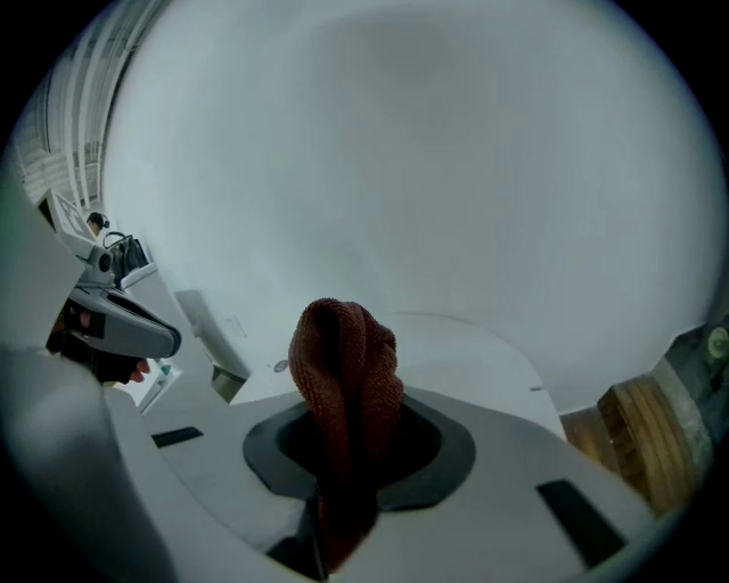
1. What's the depth of the red-brown cloth seen at [343, 366] in this frame? Use a full sentence.
Relative to the camera, the red-brown cloth seen at [343, 366] sits at a depth of 7.8 cm.
2. What's the depth of pixel [297, 150] in this frame? Use a full sentence.
Relative to the camera, pixel [297, 150] sits at a depth of 20.6 cm.
3. What's the depth of pixel [480, 175] in this frame? Use a full sentence.
Relative to the camera, pixel [480, 175] sits at a depth of 16.5 cm.
4. What's the depth of pixel [256, 264] in this frame? Use a full sentence.
Relative to the camera, pixel [256, 264] sits at a depth of 33.4 cm.
5. What's the depth of pixel [335, 208] in this frame? Use a full sentence.
Relative to the camera, pixel [335, 208] sits at a depth of 23.8 cm.
6. What's the depth of pixel [284, 204] in this frame? Use a full sentence.
Relative to the camera, pixel [284, 204] sits at a depth of 25.5 cm.
